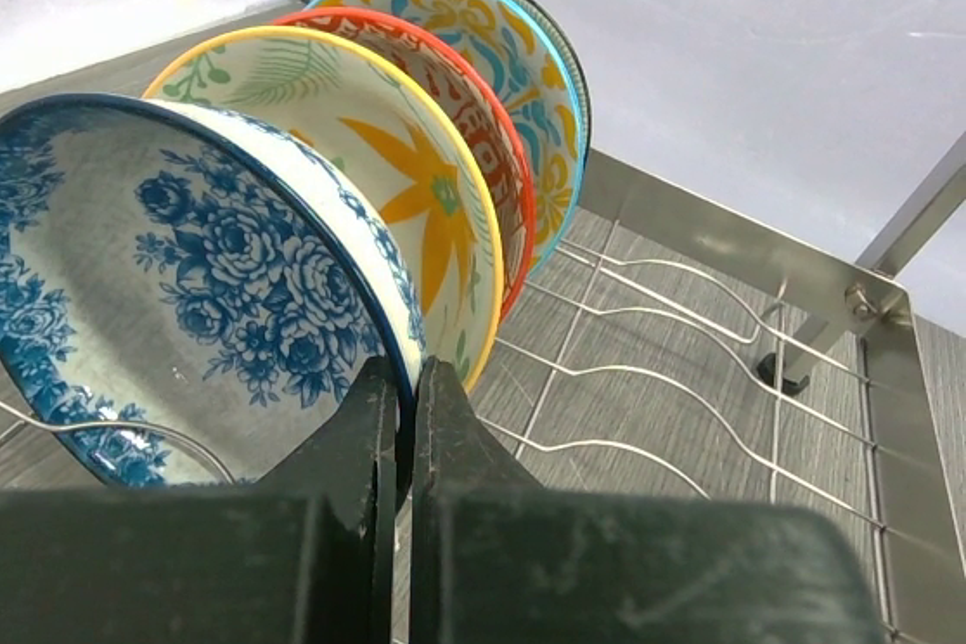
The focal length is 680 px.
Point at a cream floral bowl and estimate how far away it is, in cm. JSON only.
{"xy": [314, 83], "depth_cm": 17.3}
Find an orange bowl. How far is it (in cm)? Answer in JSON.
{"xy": [418, 52], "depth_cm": 18.2}
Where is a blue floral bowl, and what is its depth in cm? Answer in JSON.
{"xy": [179, 270], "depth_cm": 17.1}
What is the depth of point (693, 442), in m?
0.296
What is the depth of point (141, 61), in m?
0.424
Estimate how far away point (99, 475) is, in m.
0.176
